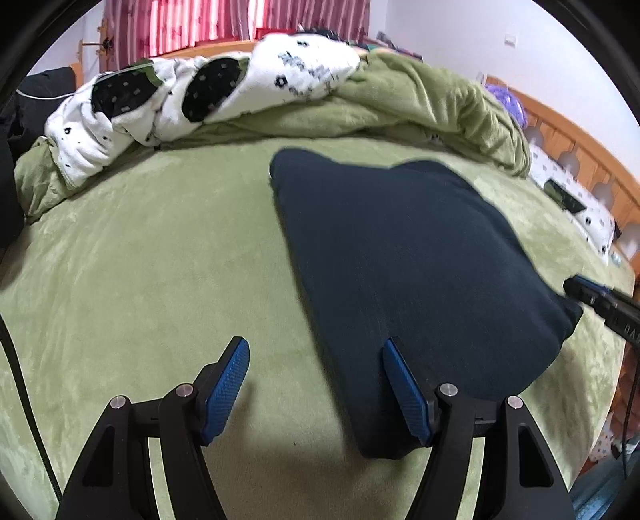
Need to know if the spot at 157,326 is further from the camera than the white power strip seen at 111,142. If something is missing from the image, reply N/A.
N/A

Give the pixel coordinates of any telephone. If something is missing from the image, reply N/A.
N/A

